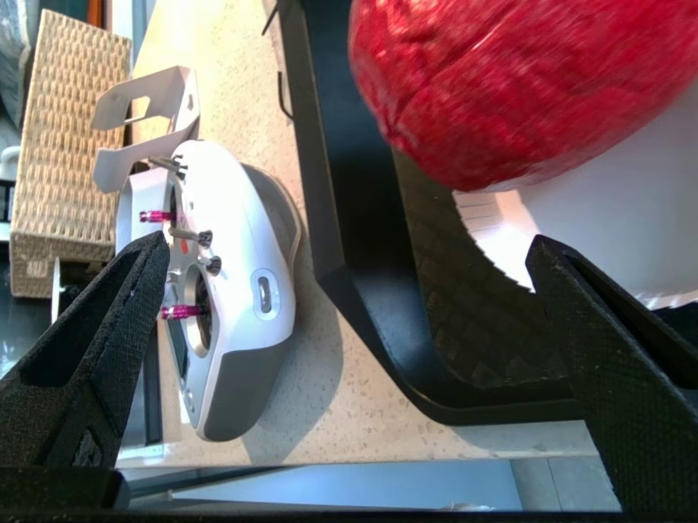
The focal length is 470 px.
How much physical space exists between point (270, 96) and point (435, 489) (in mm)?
899

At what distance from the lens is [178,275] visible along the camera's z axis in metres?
0.295

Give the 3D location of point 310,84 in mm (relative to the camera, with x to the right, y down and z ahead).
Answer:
(-19, -84, 223)

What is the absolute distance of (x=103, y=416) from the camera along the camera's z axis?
0.079 meters

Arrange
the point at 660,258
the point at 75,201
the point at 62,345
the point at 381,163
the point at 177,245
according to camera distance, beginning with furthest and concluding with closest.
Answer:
the point at 75,201 → the point at 177,245 → the point at 381,163 → the point at 660,258 → the point at 62,345

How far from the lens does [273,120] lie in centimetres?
32.1

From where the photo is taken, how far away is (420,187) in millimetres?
202

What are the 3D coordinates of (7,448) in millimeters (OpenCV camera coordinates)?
(-47, 26, 60)

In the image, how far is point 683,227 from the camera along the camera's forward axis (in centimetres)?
12.5

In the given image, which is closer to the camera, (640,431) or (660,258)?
(640,431)

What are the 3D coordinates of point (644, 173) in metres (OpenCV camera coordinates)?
(0.078, -0.024, 0.132)

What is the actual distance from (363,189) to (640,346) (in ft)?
0.453

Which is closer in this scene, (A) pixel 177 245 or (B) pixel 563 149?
(B) pixel 563 149

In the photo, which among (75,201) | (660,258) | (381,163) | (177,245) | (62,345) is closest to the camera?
(62,345)

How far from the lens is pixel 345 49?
0.229 m

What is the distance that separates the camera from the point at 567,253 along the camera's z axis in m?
0.112

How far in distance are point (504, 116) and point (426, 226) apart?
0.099 metres

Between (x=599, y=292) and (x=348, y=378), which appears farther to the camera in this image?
(x=348, y=378)

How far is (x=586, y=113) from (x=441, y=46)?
0.032 m

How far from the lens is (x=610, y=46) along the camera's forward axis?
8.9cm

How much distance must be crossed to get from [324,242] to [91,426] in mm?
142

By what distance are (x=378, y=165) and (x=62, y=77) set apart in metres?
0.700

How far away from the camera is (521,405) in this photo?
147mm
